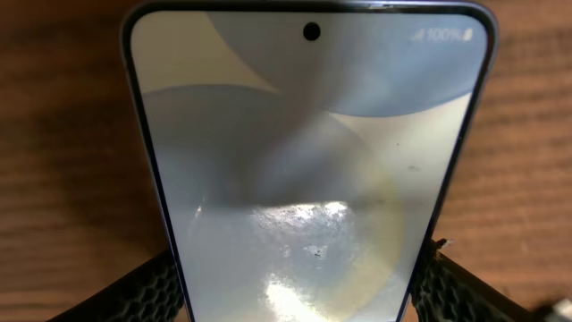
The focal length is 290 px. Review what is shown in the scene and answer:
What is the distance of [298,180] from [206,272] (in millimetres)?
43

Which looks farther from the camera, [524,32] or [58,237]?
[58,237]

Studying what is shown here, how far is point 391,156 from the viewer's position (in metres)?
0.071

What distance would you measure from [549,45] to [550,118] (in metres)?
0.021

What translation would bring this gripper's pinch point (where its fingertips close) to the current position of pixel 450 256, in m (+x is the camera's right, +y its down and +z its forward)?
(0.061, 0.001, 0.011)

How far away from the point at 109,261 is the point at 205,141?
0.061 m

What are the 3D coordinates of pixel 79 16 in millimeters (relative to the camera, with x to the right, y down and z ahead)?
(-43, -30, 60)

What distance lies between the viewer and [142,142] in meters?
0.075

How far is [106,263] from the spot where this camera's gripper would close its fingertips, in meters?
0.059

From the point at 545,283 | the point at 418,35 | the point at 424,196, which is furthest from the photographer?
the point at 545,283

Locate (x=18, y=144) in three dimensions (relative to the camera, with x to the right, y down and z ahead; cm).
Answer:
(-6.8, -0.4, 7.3)

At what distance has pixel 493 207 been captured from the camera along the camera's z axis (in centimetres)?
9.5

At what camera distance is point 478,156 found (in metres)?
0.085

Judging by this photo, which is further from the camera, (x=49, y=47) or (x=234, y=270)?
(x=234, y=270)

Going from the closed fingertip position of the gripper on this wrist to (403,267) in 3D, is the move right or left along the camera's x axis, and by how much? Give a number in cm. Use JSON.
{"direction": "right", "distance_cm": 3.8}

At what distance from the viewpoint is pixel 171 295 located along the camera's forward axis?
0.271 ft

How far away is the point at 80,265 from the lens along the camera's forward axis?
95 mm

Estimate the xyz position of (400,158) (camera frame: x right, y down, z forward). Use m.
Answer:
(0.028, -0.001, 0.072)

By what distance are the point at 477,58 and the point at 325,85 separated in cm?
3.3

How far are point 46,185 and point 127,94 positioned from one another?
38 millimetres

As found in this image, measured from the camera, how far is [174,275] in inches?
3.36

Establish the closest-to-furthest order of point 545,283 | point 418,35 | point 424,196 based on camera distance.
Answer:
point 418,35
point 424,196
point 545,283

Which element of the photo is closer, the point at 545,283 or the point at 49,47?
the point at 49,47

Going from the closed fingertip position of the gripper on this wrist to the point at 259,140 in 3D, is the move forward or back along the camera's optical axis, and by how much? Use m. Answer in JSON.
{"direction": "back", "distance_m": 0.027}

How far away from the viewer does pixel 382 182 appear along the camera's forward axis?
7.5 cm

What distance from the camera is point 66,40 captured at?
62 millimetres

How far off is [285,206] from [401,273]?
4.7 cm
